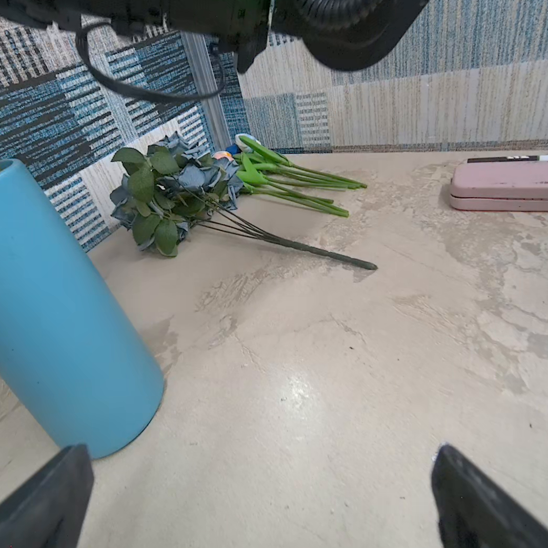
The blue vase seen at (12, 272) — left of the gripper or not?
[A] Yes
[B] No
A
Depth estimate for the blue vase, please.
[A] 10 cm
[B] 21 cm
B
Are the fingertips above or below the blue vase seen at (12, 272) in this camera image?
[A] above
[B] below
B
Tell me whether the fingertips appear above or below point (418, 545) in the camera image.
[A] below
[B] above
B
